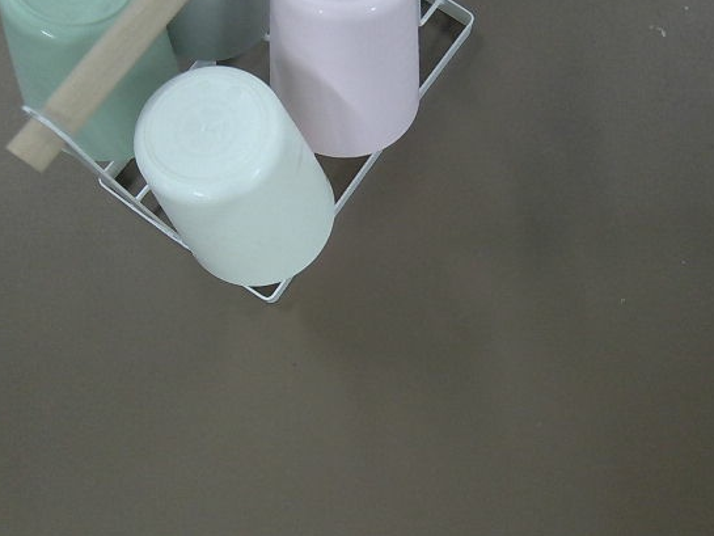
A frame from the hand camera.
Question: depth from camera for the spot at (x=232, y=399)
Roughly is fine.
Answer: around 356 millimeters

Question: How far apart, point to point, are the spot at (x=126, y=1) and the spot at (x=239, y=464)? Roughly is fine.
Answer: around 244 millimeters

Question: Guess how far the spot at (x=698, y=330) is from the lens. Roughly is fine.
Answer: around 364 millimeters

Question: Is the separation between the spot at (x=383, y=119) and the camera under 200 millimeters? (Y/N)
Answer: N

